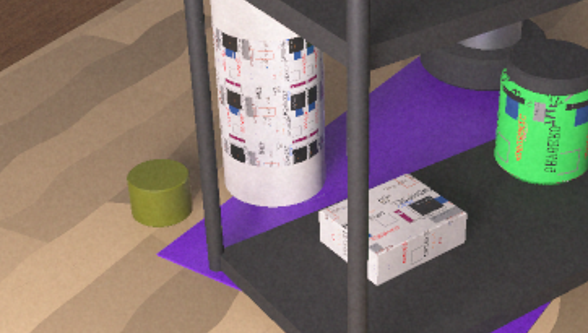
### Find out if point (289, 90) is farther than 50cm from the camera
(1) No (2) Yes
2

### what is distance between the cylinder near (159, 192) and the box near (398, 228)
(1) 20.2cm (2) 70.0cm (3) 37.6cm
1

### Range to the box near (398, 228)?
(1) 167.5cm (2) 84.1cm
2

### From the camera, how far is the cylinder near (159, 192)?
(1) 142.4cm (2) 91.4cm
2

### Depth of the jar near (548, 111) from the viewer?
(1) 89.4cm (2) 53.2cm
1

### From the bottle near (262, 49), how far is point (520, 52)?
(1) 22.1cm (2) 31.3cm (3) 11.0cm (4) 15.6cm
1

